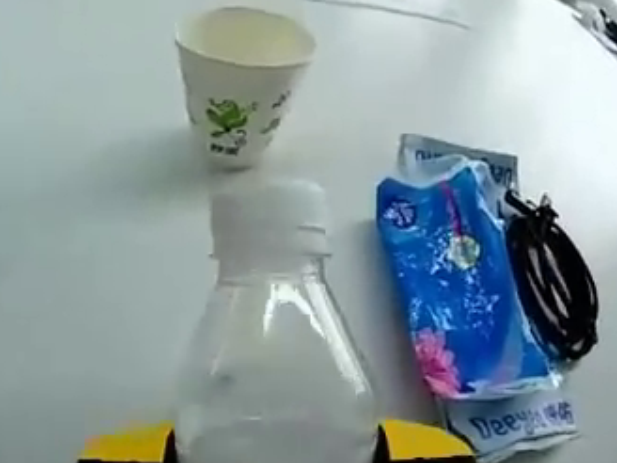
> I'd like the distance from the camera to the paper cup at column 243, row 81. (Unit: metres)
Roughly 0.180 m.
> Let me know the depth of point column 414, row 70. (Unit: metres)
Its depth is about 0.371 m.
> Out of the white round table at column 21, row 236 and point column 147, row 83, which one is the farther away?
Point column 147, row 83 sits farther back.
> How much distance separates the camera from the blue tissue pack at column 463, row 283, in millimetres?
About 204 mm from the camera.
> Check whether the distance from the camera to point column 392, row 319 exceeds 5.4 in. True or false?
true
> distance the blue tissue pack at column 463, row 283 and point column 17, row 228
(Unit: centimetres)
Around 25.1 cm, point to point.
